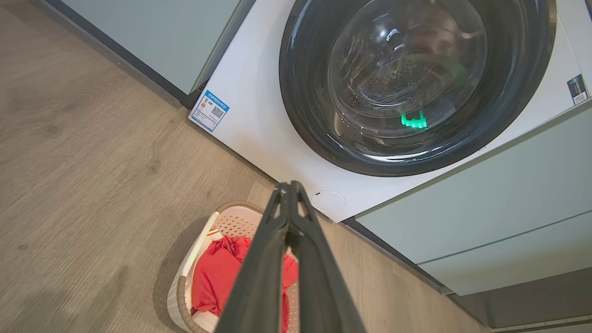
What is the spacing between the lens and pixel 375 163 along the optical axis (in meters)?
0.569

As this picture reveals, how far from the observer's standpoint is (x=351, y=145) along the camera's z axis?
1.831ft

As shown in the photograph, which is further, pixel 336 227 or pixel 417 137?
pixel 336 227

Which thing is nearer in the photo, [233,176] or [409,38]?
[409,38]

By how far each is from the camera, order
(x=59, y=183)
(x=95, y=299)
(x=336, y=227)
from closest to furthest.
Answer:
(x=95, y=299), (x=59, y=183), (x=336, y=227)

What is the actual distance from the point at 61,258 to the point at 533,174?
1.050 meters

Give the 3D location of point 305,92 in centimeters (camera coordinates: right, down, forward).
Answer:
(2.4, -14.7, 49.7)

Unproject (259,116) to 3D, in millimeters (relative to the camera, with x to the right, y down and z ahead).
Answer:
(-91, -112, 587)

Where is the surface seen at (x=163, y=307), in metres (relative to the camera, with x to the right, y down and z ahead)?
(-0.238, 0.269, 0.400)

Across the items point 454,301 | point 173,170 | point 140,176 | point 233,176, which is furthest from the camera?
point 454,301

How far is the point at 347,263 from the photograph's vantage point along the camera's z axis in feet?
2.661

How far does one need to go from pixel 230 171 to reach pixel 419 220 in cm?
65.3

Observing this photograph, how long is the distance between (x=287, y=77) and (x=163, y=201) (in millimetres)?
387

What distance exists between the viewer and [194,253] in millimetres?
331

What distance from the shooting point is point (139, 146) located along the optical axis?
53.8 cm

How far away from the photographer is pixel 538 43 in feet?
1.181

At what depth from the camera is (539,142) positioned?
0.512 metres

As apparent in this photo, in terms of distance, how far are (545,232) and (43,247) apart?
1.333 m

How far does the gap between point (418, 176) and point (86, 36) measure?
0.999 meters

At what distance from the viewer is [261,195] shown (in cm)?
70.4

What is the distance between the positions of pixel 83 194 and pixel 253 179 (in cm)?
40.4

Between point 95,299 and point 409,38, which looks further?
point 409,38

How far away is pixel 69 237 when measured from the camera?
363 millimetres
